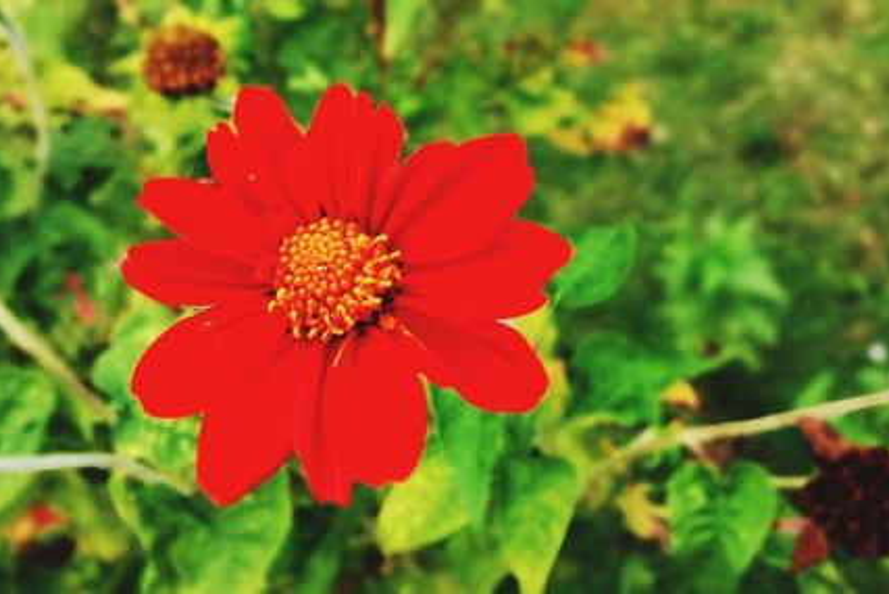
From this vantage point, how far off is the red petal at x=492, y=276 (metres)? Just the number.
0.224
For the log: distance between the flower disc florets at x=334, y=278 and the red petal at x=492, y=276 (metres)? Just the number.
0.030
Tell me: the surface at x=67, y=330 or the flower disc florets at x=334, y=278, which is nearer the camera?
flower disc florets at x=334, y=278
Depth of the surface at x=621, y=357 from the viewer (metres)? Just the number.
0.302
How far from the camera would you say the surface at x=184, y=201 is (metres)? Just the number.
0.232
